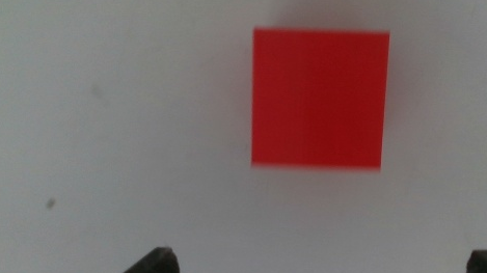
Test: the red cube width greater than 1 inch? Yes
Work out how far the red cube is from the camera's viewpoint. Approx. 6.8 inches
